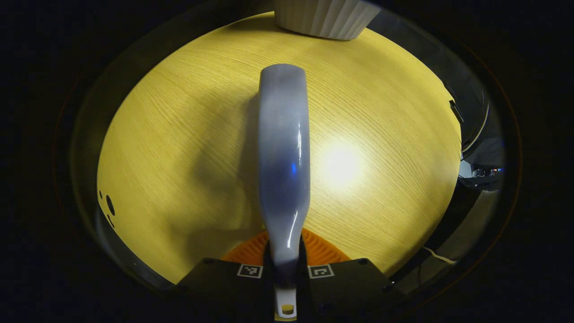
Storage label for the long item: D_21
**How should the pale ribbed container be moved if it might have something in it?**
Keep it upright and steady.

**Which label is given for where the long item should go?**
D_21

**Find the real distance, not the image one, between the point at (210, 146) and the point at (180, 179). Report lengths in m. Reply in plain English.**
Around 0.066 m, point to point.

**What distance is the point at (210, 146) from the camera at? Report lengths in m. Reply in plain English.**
It's about 0.146 m away.

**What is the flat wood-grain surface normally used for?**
It is used for putting things on while working or eating.

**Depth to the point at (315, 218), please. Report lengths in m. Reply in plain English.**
0.158 m or so.

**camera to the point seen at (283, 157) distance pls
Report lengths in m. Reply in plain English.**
The depth is 0.087 m.

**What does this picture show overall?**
A gripper holds a long, smooth greyish object over a yellowish wood-grain surface, with a pale ribbed container at the far edge.

